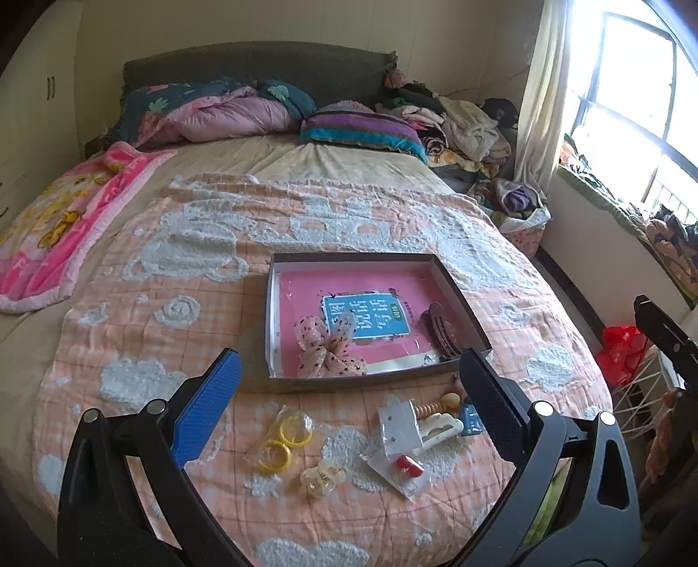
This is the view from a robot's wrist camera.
Input: depth from camera for the spot at <381, 74>
(1) 2.4 meters
(2) 1.6 meters
Output: 2
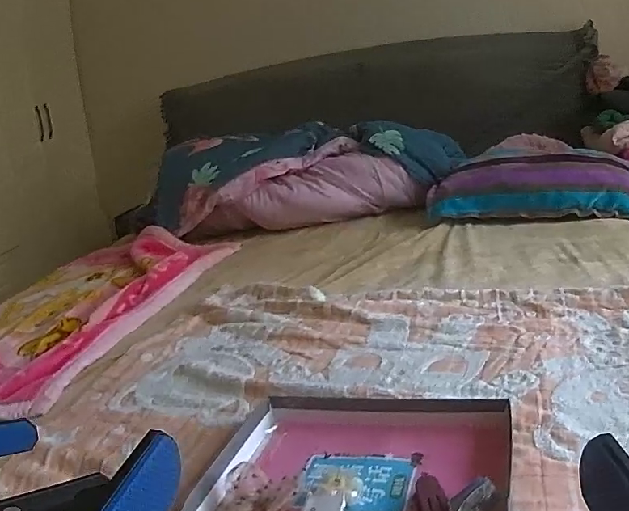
Input: depth from camera for the spot at <594, 217>
(1) 2.1 meters
(2) 1.2 meters
(3) 3.7 meters
(4) 0.7 meters
Output: 2
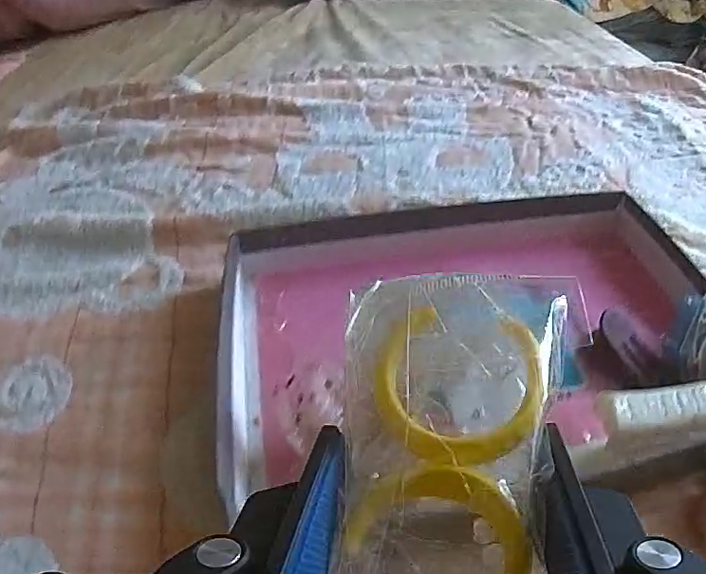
Input: depth from camera for the spot at <17, 269>
(1) 0.3 meters
(2) 0.7 meters
(3) 0.4 meters
(4) 0.2 meters
Output: 3
